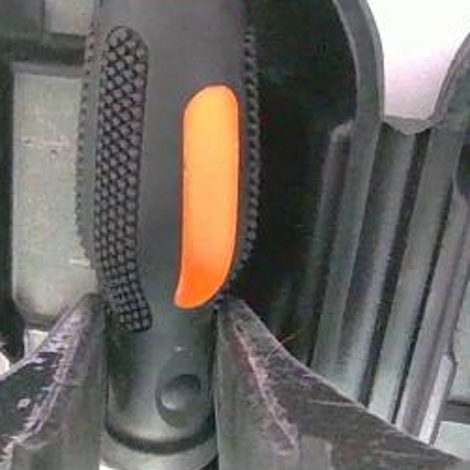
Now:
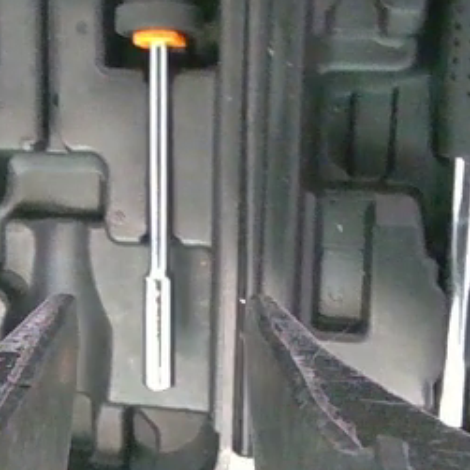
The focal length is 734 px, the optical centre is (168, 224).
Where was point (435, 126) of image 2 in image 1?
out of view
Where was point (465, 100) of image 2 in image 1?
out of view
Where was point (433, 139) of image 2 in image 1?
out of view
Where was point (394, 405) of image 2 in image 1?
on the gripper
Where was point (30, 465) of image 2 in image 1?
on the gripper
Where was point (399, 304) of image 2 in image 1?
out of view
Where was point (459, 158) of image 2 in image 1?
out of view
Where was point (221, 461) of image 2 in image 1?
out of view
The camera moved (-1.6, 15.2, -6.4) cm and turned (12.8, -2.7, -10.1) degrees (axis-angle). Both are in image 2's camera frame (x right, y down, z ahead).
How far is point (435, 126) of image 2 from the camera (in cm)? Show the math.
In image 1: out of view, so can't triangulate
Estimated depth ~ 20.6 cm
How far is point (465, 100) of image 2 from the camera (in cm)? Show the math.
In image 1: out of view, so can't triangulate
Estimated depth ~ 19.5 cm
